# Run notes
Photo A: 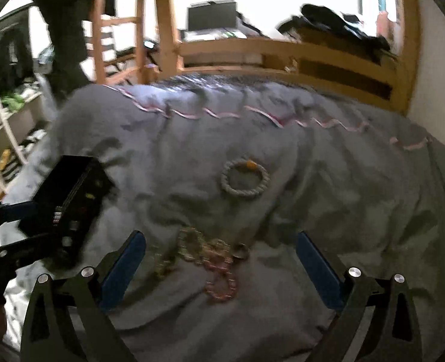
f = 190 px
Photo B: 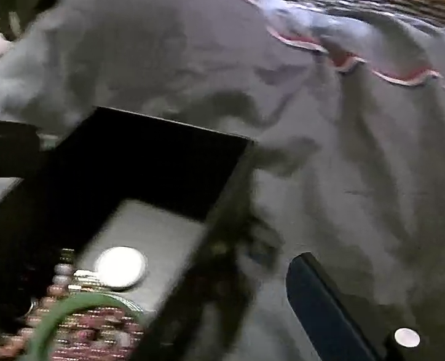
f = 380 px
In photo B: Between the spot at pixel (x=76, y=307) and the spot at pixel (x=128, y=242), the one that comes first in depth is the spot at pixel (x=76, y=307).
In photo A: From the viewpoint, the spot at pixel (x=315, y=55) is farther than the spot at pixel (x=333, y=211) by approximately 323 millimetres.
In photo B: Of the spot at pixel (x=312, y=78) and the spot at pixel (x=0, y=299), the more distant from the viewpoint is the spot at pixel (x=312, y=78).
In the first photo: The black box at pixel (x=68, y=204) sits 187 millimetres from the camera.
